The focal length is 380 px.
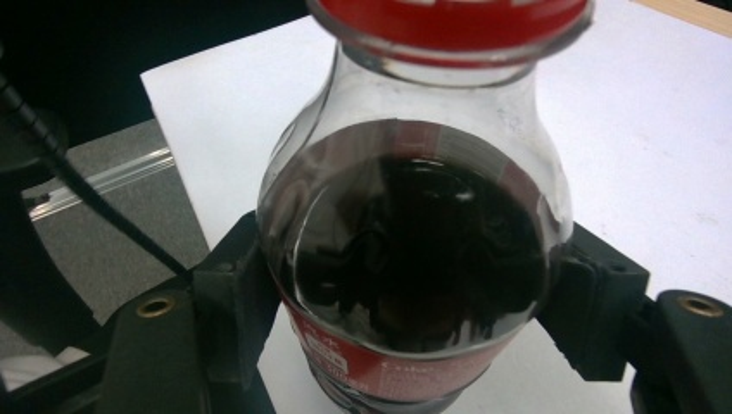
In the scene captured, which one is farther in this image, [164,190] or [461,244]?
[164,190]

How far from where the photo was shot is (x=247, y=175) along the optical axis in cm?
28.5

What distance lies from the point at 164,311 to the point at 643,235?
0.27 metres

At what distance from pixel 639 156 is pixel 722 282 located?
10.1cm

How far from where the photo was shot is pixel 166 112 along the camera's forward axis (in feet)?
1.10

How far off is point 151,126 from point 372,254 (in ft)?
4.48

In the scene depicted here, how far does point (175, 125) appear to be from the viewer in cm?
32.6

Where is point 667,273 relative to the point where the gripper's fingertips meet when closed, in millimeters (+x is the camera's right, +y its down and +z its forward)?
(166, 32, 103)

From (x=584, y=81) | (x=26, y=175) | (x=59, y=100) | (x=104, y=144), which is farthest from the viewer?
(x=104, y=144)

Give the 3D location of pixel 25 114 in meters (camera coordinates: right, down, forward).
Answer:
(-0.255, -0.069, 0.280)

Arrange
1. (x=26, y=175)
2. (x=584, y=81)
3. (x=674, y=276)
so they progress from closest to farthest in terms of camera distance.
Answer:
(x=674, y=276) < (x=26, y=175) < (x=584, y=81)

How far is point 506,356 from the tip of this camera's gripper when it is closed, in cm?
12.7

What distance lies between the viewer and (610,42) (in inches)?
14.36

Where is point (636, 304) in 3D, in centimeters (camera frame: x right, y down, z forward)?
(5.3, 1.9, 7.3)

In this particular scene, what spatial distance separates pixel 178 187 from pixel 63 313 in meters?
0.75

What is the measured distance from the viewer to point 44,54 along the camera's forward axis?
2.776 ft

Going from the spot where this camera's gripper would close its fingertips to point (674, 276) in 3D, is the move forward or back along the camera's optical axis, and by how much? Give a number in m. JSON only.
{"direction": "forward", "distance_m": 0.101}

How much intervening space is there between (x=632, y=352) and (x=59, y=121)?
0.38 metres

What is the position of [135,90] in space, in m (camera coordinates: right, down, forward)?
(-0.607, -0.306, 0.985)

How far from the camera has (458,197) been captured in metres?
0.07

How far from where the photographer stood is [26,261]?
0.31 metres

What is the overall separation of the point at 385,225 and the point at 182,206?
3.507ft

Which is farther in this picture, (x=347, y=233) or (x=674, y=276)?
(x=674, y=276)

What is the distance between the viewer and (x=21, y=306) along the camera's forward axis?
326 millimetres

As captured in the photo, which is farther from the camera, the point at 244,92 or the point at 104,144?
the point at 104,144

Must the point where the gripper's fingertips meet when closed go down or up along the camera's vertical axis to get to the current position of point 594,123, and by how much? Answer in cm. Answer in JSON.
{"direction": "up", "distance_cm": 7.3}

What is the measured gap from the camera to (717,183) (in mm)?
252
